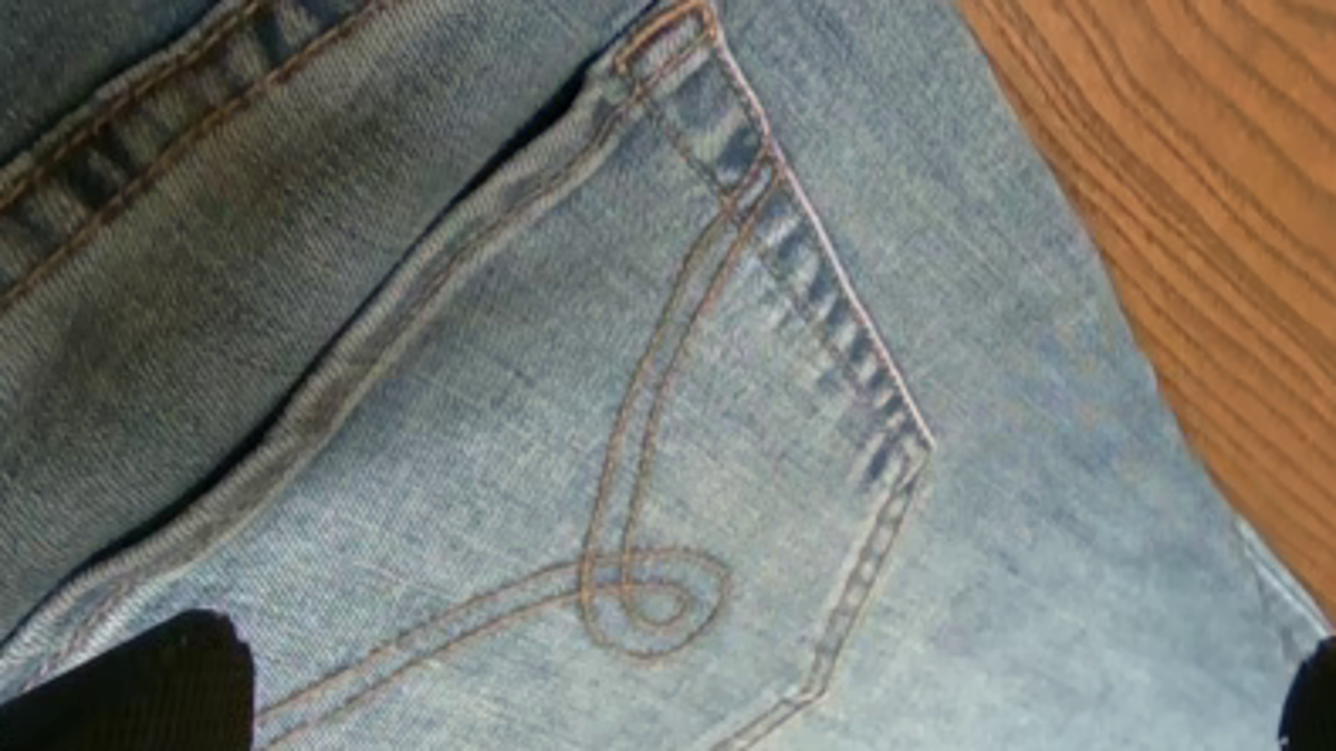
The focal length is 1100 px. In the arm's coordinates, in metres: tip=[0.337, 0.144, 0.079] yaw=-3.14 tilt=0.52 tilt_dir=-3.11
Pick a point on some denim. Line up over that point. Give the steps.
Denim: at (390, 255)
Where the gripper would land: (469, 287)
Error right in the picture ≈ -0.011 m
Error up in the picture ≈ 0.008 m
Picture right, in the arm's axes = (cos(yaw), sin(yaw)) = (cos(-3.14), sin(-3.14)) = (-1.000, -0.002)
Picture up, in the arm's axes = (-sin(yaw), cos(yaw)) = (0.002, -1.000)
Move = error right × picture right + error up × picture up = -0.011 × (-1.000, -0.002) + 0.008 × (0.002, -1.000) = (0.011, -0.008) m
Target = tip + move = (0.337, 0.144) + (0.011, -0.008) = (0.348, 0.136) m
Length of the move = √(0.011² + (-0.008)²) = 0.014 m
Lined up before the move (within 0.02 m)? 0.014 < 0.02, so yes
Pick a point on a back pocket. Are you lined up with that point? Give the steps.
Back pocket: at (542, 539)
Where the gripper would land: (469, 287)
Error right in the picture ≈ 0.008 m
Error up in the picture ≈ -0.050 m
Picture right, in the arm's axes = (cos(yaw), sin(yaw)) = (cos(-3.14), sin(-3.14)) = (-1.000, -0.002)
Picture up, in the arm's axes = (-sin(yaw), cos(yaw)) = (0.002, -1.000)
Move = error right × picture right + error up × picture up = 0.008 × (-1.000, -0.002) + (-0.050) × (0.002, -1.000) = (-0.008, 0.050) m
Target = tip + move = (0.337, 0.144) + (-0.008, 0.050) = (0.329, 0.194) m
Length of the move = √((-0.008)² + 0.050²) = 0.051 m
Lined up (within 0.02 m)? 0.051 ≥ 0.02, so no
